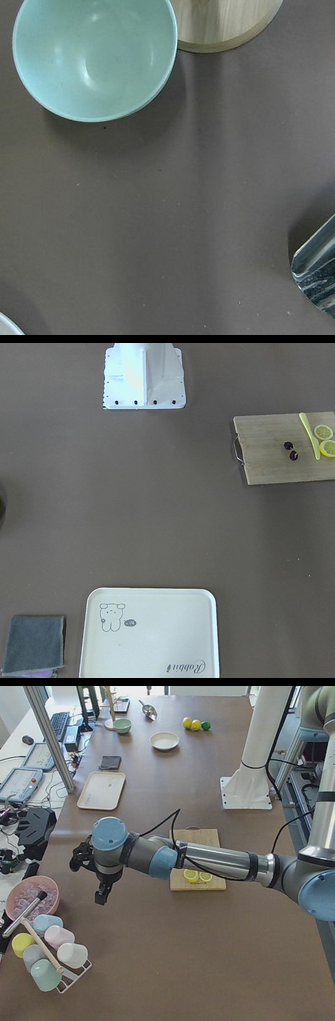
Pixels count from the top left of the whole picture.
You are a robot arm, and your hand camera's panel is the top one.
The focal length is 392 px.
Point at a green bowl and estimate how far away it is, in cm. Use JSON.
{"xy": [95, 39], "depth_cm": 35.9}
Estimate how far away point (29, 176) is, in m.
0.368
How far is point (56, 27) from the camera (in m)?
0.341
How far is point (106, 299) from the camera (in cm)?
35.6
